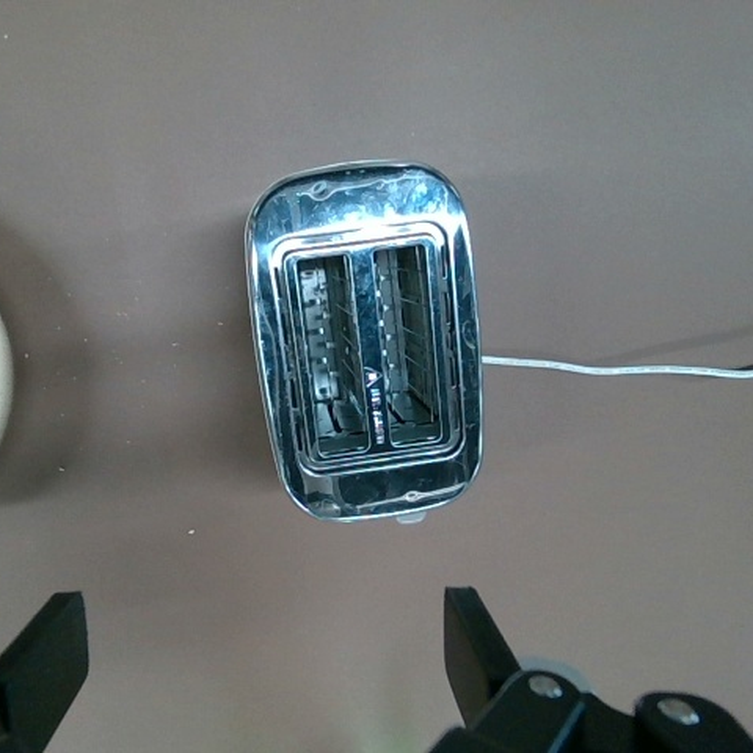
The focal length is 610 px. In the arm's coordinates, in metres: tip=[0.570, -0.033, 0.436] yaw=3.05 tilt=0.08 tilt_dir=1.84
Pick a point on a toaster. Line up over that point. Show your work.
Toaster: at (366, 360)
Going straight down, the gripper lands at: (276, 394)
Gap right in the picture ≈ 0.063 m
Gap up in the picture ≈ 0.023 m
Picture right, in the arm's axes = (cos(yaw), sin(yaw)) = (cos(3.05), sin(3.05)) = (-0.996, 0.091)
Picture up, in the arm's axes = (-sin(yaw), cos(yaw)) = (-0.091, -0.996)
Move = gap right · picture right + gap up · picture up = 0.063 · (-0.996, 0.091) + 0.023 · (-0.091, -0.996) = (-0.065, -0.017) m
New position = tip + move = (0.570, -0.033) + (-0.065, -0.017) = (0.505, -0.050) m
Distance to move = √((-0.065)² + (-0.017)²) = 0.067 m
Lined up to begin with (within 0.02 m)? 0.067 ≥ 0.02, so no
